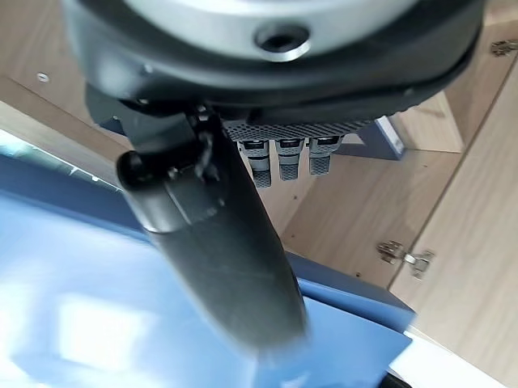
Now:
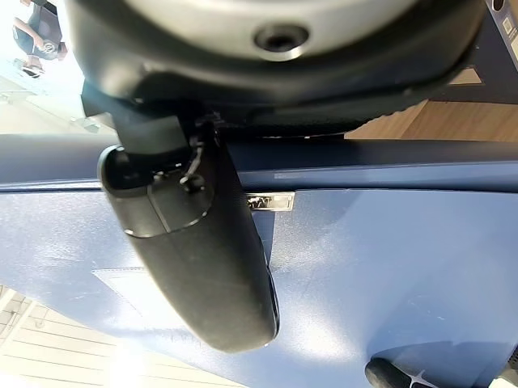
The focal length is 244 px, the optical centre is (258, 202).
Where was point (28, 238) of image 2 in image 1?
out of view
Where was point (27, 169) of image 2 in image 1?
out of view
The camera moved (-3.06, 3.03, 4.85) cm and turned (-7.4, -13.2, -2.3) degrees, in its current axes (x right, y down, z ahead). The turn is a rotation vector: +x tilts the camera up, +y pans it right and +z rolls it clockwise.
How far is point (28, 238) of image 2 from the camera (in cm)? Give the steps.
In image 1: out of view, so can't triangulate
Depth: about 12.4 cm
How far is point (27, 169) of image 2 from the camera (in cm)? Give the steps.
In image 1: out of view, so can't triangulate
Depth: about 10.8 cm
